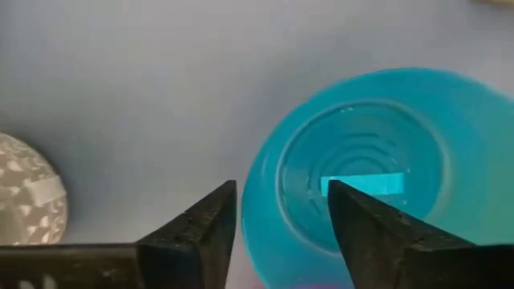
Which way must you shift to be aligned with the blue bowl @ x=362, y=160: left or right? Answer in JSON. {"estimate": "right"}
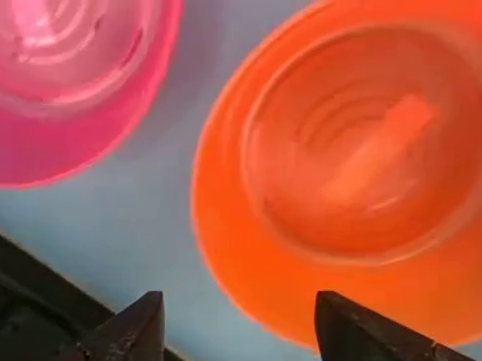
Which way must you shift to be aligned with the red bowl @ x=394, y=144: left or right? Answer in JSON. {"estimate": "right"}
